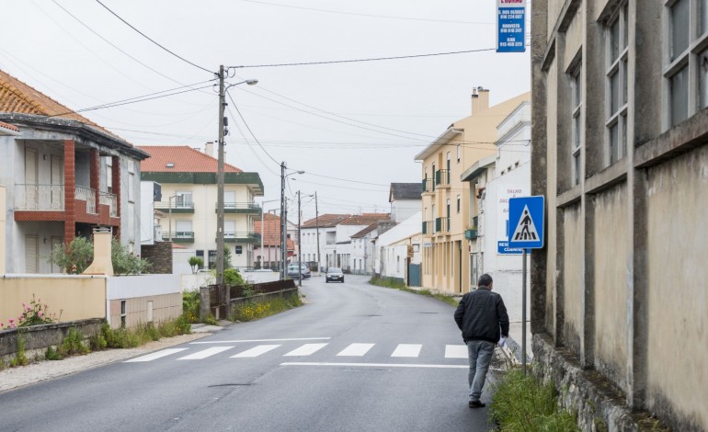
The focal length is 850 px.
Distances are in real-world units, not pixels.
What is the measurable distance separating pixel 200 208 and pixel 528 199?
65.2m

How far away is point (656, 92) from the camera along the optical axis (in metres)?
5.96

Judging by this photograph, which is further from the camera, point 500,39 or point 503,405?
point 500,39

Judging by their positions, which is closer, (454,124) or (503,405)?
(503,405)

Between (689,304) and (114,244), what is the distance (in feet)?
68.8

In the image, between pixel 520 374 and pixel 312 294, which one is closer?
pixel 520 374

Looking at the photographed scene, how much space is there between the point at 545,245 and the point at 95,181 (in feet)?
74.8

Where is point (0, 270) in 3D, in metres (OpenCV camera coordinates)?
(-8.74, 1.35, 21.02)

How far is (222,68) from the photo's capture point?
3166 cm

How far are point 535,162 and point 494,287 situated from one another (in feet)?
56.3

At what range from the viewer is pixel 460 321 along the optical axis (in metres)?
11.5

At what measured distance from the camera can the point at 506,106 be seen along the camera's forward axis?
51.8 meters

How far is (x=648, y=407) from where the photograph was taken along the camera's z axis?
233 inches

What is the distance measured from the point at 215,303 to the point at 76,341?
1218cm

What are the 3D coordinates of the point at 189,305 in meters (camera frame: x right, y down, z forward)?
(-5.78, 3.16, 29.94)

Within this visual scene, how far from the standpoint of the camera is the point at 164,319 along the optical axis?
83.6 ft

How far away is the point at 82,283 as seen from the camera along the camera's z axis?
20.7 meters

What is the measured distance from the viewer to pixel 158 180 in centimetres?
7431

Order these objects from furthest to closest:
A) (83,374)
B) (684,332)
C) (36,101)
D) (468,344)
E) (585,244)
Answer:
1. (36,101)
2. (83,374)
3. (468,344)
4. (585,244)
5. (684,332)

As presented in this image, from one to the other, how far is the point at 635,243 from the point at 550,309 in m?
6.21

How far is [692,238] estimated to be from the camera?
486 centimetres

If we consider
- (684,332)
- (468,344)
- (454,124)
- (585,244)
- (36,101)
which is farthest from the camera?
(454,124)

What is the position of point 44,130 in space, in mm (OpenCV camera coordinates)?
(-10499, -2917, 28859)
